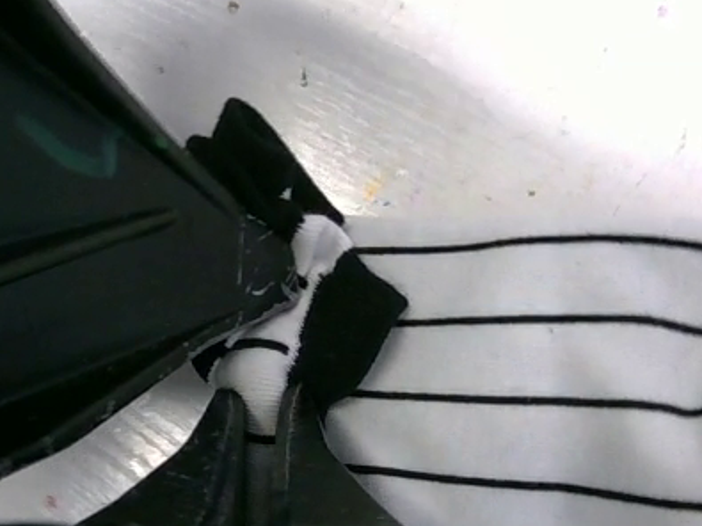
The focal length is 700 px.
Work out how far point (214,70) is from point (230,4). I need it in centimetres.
It's about 1.7 cm.
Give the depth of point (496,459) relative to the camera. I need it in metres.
Maybe 0.147 m.
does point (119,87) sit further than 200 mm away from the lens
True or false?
false
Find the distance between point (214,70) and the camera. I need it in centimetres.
Maybe 17.0 cm.
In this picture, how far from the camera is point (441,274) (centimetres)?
It's about 15.6 cm away.
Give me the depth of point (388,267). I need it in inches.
Maybe 6.2 in.
